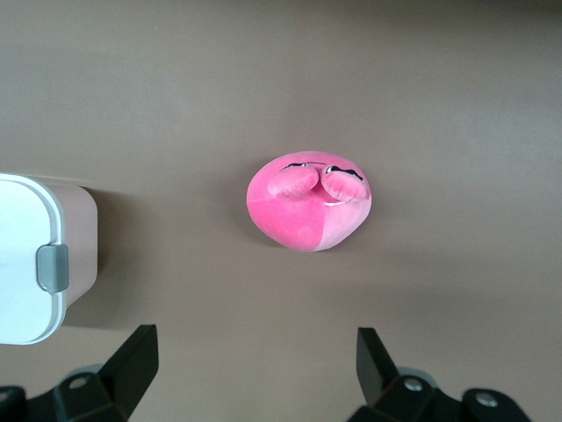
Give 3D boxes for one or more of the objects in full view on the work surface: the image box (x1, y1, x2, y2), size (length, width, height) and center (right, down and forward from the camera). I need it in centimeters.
- pink plush toy: [247, 151, 371, 251]; [15.9, 13.4, 19.6]; [3.5, -1.5, 48.2] cm

